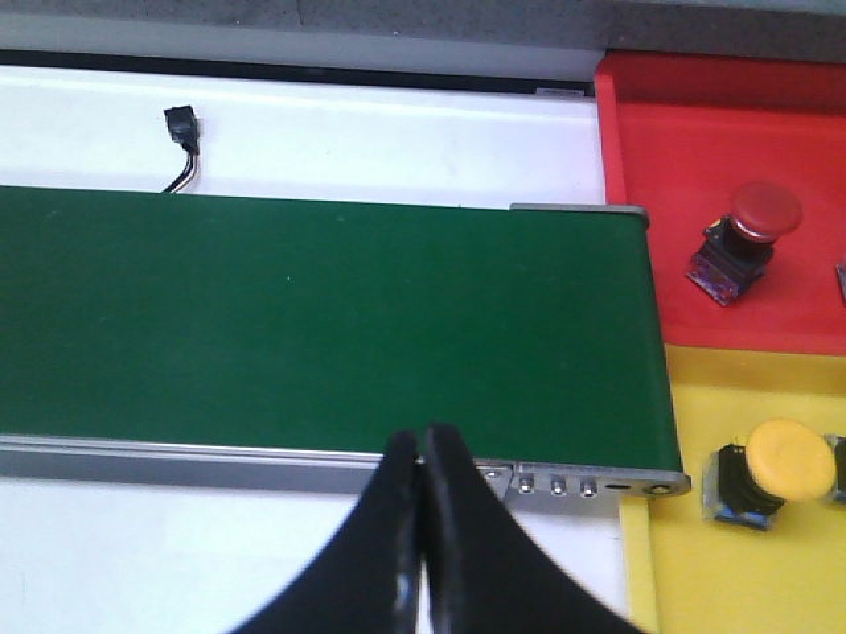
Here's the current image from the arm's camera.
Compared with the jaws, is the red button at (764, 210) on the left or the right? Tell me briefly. The red button at (764, 210)? right.
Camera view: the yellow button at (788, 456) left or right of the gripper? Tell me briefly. Right, that's it.
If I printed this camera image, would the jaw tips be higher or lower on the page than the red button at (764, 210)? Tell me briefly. The jaw tips are lower in the camera image.
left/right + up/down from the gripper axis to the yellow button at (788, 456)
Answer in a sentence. Go 158 millimeters right and 94 millimeters down.
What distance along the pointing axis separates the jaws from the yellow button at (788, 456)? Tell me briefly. 150 millimeters forward.
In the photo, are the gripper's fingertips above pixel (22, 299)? No.
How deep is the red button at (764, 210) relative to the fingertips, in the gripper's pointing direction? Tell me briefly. 260 millimeters or so.
